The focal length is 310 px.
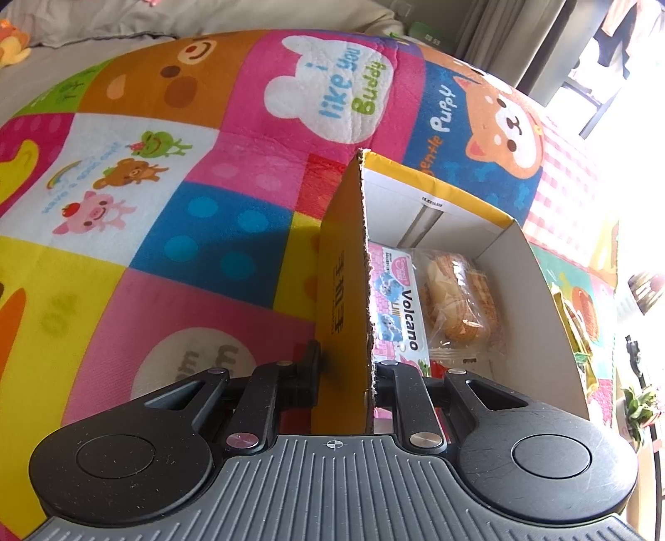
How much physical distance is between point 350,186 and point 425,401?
128 millimetres

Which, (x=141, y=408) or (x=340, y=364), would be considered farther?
(x=340, y=364)

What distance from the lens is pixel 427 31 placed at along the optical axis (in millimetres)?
699

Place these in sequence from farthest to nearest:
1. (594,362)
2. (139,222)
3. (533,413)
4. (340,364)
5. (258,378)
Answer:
(594,362) > (139,222) > (340,364) > (258,378) > (533,413)

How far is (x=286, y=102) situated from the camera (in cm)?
28.8

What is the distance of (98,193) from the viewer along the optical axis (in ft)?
0.664

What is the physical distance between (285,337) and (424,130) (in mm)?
274

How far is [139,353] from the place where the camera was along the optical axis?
0.471ft

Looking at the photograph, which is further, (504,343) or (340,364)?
(504,343)

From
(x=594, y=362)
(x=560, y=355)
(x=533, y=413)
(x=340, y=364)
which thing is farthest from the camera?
(x=594, y=362)

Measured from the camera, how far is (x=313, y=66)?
0.282 meters

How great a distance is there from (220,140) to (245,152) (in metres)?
0.034

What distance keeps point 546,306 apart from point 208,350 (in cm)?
22.2

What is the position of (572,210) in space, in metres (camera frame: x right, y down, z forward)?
(0.374, -0.101, 0.373)

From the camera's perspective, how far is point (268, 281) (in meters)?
0.204

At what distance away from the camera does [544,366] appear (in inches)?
6.55

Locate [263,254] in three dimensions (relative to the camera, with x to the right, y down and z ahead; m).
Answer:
(-0.050, -0.015, 0.217)

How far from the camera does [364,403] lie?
9.1 centimetres

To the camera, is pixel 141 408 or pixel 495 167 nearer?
pixel 141 408

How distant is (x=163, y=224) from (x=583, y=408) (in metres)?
0.301

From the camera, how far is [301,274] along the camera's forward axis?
21.7 centimetres

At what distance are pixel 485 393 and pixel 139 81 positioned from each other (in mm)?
401

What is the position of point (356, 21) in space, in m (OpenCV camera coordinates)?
(0.065, -0.719, 0.664)
